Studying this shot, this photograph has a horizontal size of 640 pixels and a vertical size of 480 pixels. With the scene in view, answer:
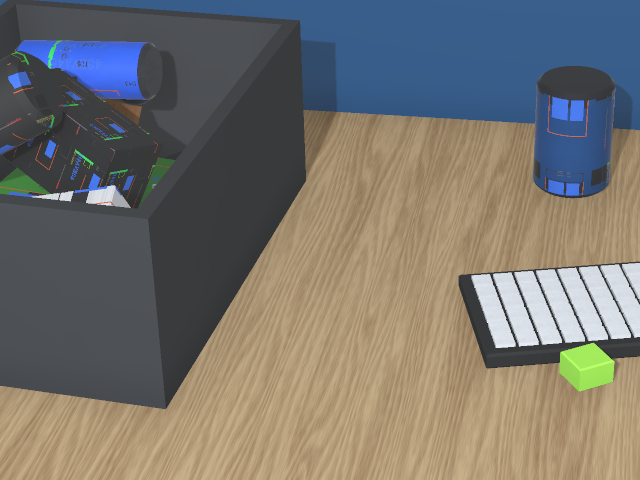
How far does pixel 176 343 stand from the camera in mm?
1246

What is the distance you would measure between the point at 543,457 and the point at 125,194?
436 millimetres

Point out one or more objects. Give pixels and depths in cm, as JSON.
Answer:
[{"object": "block", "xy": [586, 367], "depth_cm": 123.4}]

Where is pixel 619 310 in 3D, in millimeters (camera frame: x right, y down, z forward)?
(250, 59, 1319)

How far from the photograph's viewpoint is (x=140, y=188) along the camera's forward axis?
1.381m

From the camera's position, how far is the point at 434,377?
49.84 inches

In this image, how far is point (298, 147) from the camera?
1.532 m

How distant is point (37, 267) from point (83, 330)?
61 millimetres

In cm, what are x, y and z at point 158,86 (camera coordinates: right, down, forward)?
(-15.1, -14.3, 147.5)

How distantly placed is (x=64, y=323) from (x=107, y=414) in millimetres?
79

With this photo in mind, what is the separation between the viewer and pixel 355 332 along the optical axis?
4.355ft

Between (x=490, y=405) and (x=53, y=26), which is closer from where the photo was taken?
(x=490, y=405)

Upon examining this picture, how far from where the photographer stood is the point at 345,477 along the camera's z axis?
115.7 centimetres

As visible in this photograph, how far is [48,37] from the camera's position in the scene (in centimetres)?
155.7

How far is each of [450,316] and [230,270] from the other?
0.634ft

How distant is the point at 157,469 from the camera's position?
3.845ft

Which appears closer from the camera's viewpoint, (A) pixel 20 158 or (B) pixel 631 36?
(A) pixel 20 158

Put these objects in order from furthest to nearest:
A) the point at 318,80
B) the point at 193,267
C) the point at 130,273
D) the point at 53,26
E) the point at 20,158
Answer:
the point at 318,80 → the point at 53,26 → the point at 20,158 → the point at 193,267 → the point at 130,273
